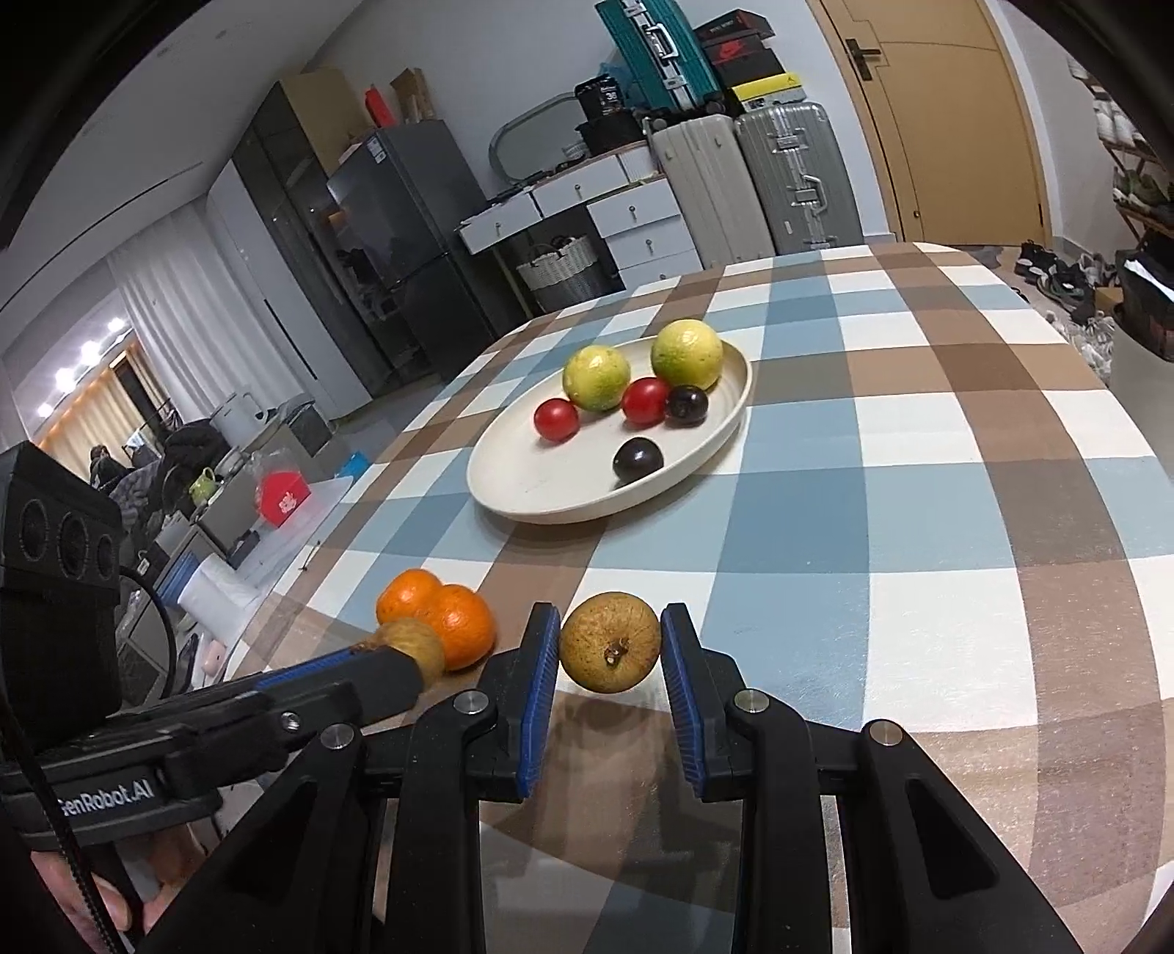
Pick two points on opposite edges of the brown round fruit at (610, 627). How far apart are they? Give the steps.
Physical span ≈ 2.7 cm
Edges: (610, 592), (610, 693)
Span in pixels = 693 - 592 = 101 px
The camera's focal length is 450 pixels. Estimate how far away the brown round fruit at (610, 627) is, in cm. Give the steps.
Distance = focal length × physical span / span in pixels = 450 × 2.7 / 101 = 12.0 cm
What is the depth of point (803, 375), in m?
0.273
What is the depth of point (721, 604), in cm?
17.5
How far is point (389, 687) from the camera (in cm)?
10.6
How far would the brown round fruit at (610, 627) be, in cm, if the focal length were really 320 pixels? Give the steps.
Distance = focal length × physical span / span in pixels = 320 × 2.7 / 101 = 8.6 cm
